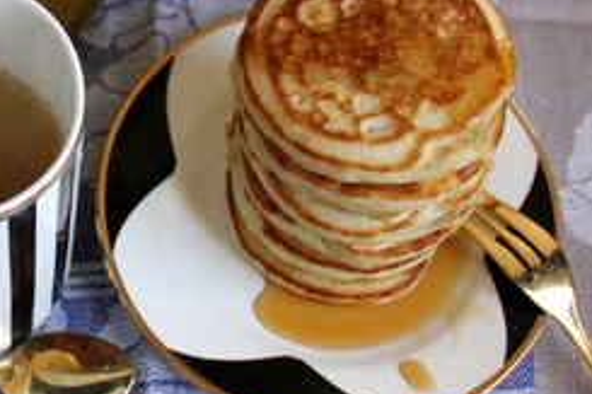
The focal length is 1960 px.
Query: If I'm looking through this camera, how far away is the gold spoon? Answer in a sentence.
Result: The picture puts the gold spoon at a depth of 651 mm.
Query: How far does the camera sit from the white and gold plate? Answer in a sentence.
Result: The distance between the lens and the white and gold plate is 656 mm.
